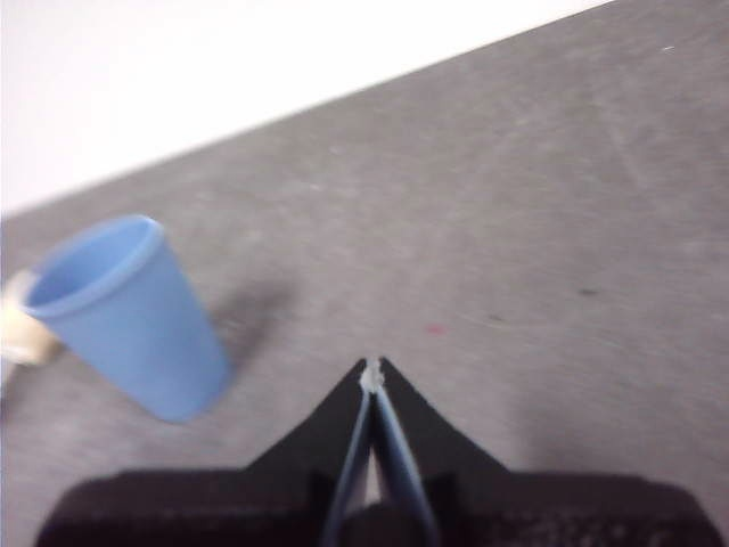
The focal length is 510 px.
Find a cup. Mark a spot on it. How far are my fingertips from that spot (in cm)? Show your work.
Where the fingertips would meet: at (373, 371), depth ~ 13.4 cm
Cup: at (127, 313), depth ~ 26.5 cm
Ahead = object depth - fingertip depth = 26.5 - 13.4 = 13.1 cm
Right of the fingertips ~ -12.6 cm
Down from the fingertips ~ -0.4 cm
Straight-line distance = sqrt(ahead**2 + right**2 + down**2) = sqrt(13.1**2 + (-12.6)**2 + (-0.4)**2) = 18.2 cm
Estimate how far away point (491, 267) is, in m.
0.329
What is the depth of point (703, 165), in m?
0.332
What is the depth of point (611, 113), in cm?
42.6
